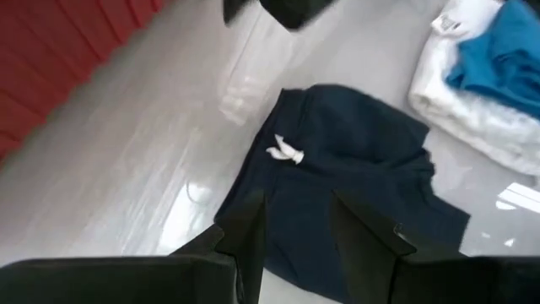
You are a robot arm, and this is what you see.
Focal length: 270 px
- Would taping a card over the right half of the image leave the cream-white cloth at column 498, row 129 mostly uncovered?
- no
- Starting from the middle of the photo, should the arm slide right or left to touch the navy garment at column 359, row 139?
- right
